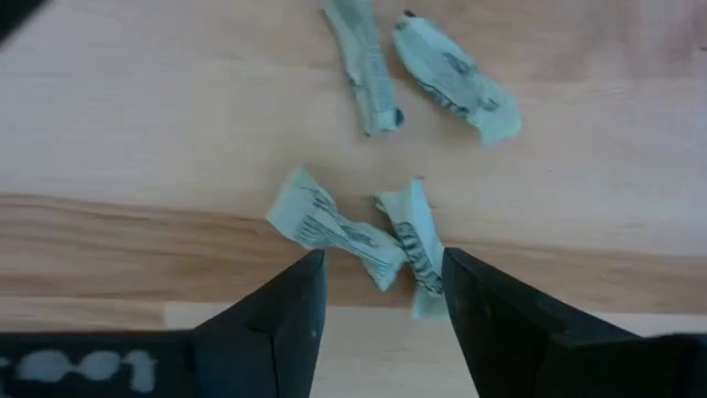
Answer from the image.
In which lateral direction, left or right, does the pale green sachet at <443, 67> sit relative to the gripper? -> right
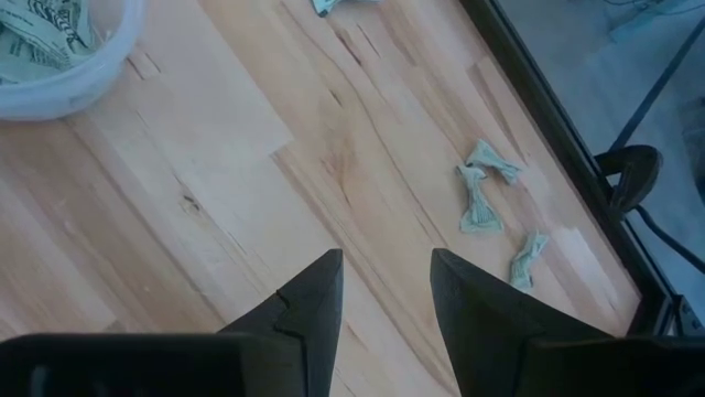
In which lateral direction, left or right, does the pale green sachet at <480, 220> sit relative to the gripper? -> right
